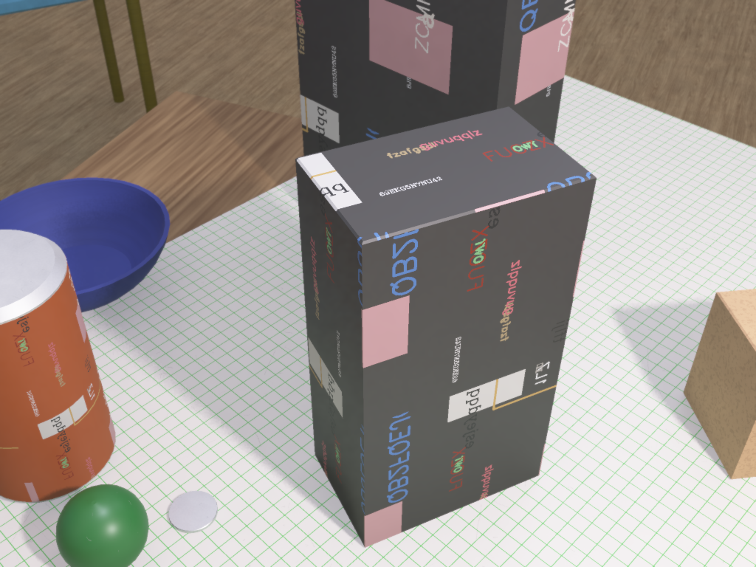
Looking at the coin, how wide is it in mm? Probably around 23 mm.
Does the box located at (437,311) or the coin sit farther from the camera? I think the coin.
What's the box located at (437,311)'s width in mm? About 114 mm, judging by the image.
